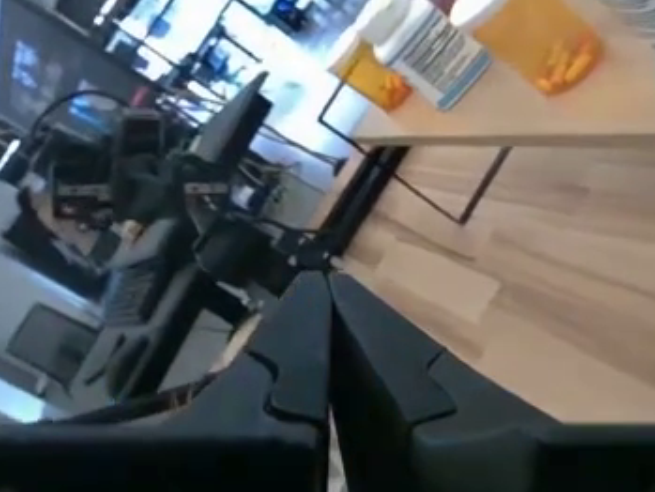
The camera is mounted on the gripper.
How wide must the gripper open to fit around the white bottle at 425,49? Round it. Write numbers in words. Answer: Five centimetres.
Estimate the physical length of the white bottle at 425,49 from the picture. Round it. Write numbers in words. Answer: Nine centimetres.
